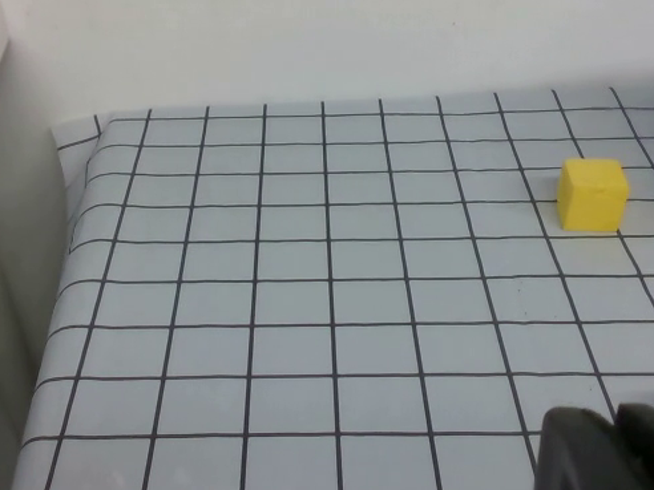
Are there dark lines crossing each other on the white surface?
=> Yes, dark lines cross to form a grid on the white surface.
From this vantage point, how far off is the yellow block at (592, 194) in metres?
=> 0.592 metres
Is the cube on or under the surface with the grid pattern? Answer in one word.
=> On
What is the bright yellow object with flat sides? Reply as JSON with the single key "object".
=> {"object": "block"}
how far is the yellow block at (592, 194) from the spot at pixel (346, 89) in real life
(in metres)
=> 0.268 metres
